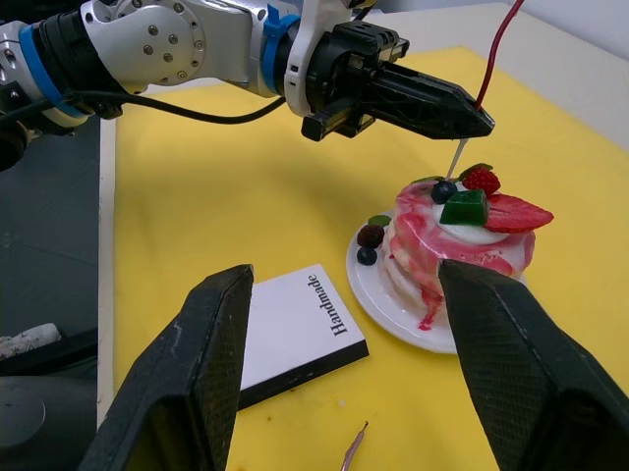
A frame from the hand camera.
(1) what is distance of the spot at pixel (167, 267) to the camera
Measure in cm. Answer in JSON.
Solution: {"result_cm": 27.6}
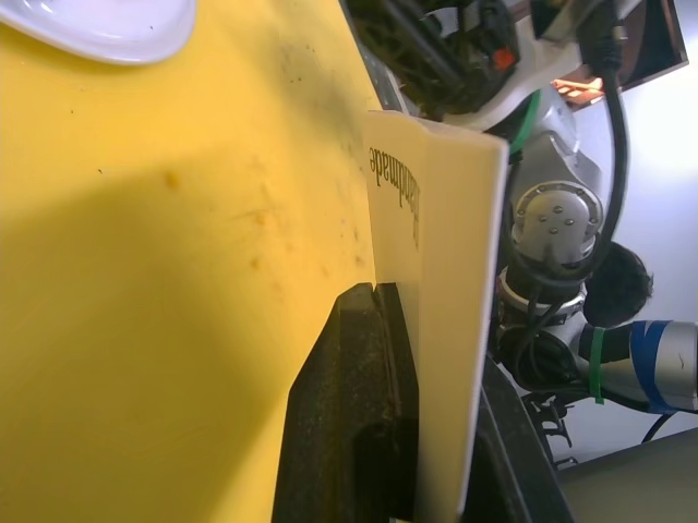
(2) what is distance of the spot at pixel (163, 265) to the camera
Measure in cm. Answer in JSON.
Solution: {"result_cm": 12.0}
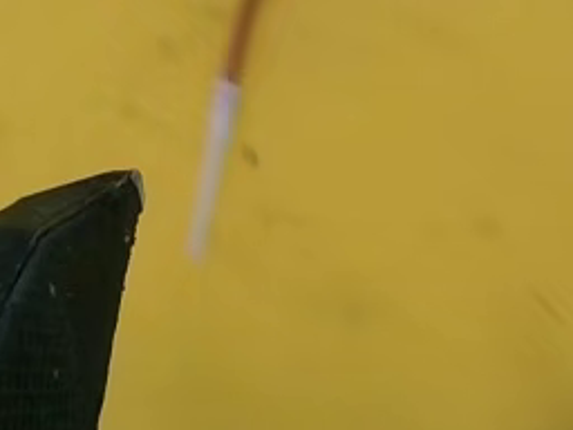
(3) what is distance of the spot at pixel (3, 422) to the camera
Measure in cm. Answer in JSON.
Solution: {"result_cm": 7.1}
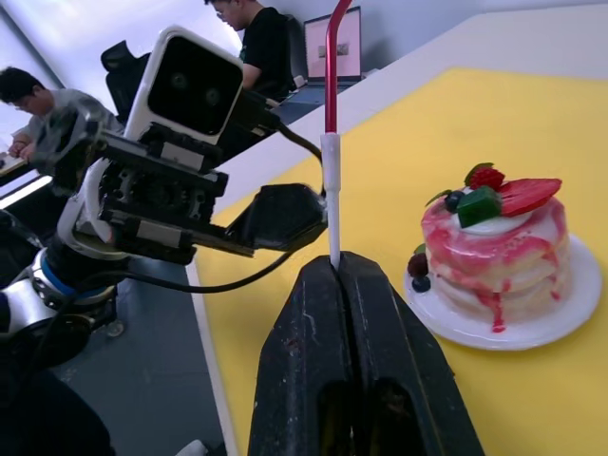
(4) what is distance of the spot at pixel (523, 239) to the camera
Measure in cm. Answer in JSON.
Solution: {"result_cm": 19.3}
